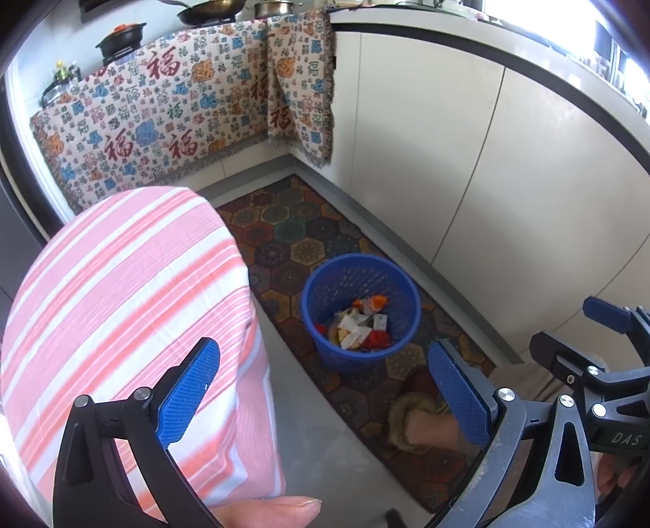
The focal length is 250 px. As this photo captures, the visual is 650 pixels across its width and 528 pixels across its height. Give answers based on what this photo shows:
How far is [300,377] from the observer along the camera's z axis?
67.2 centimetres

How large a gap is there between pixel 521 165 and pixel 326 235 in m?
0.757

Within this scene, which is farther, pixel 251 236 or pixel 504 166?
pixel 251 236

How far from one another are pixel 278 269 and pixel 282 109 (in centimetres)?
68.0

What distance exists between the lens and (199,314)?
279mm

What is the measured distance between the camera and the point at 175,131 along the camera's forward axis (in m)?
0.752

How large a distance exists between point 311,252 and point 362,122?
1.670 ft

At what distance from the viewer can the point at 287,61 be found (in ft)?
2.278

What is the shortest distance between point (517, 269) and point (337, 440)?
2.085 feet

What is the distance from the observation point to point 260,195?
1.169 meters

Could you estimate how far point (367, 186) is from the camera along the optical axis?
0.844 metres

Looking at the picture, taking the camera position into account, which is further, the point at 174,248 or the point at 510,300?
the point at 510,300

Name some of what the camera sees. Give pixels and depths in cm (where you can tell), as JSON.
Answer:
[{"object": "blue mesh waste basket", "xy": [400, 293]}, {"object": "pink striped cloth", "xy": [122, 305], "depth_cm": 28.0}]

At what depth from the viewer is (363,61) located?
1.741ft

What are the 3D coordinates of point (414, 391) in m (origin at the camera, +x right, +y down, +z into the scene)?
(0.246, 0.331, 0.585)

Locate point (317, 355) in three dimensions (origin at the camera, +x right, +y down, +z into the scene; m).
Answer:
(-0.019, 0.258, 0.713)

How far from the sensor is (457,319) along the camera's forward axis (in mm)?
729

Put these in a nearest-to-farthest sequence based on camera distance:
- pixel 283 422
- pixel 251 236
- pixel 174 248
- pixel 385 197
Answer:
pixel 174 248
pixel 283 422
pixel 385 197
pixel 251 236
